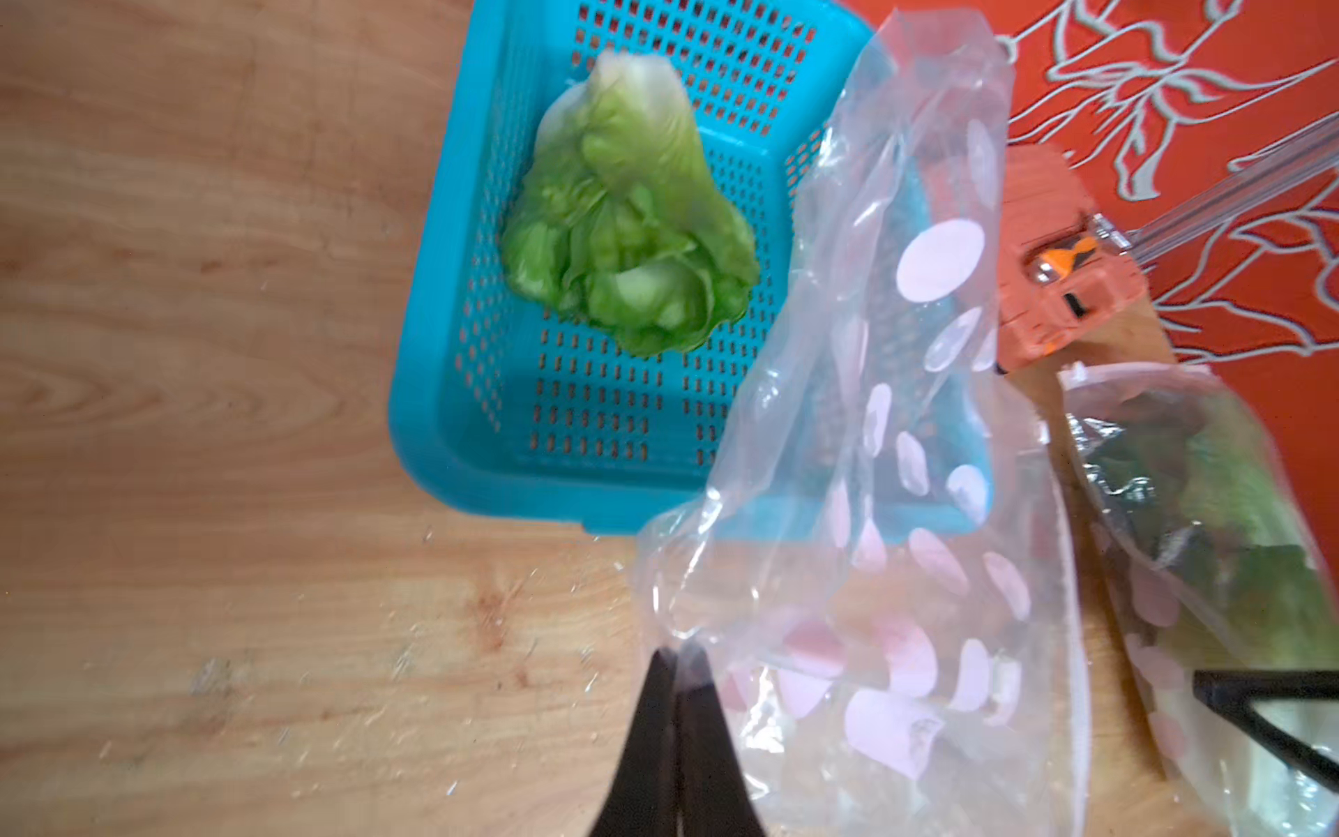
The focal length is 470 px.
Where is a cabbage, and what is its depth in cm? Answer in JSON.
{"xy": [625, 236], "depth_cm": 21.9}
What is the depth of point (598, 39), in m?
0.329
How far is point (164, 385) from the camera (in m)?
0.205
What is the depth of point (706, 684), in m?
0.083
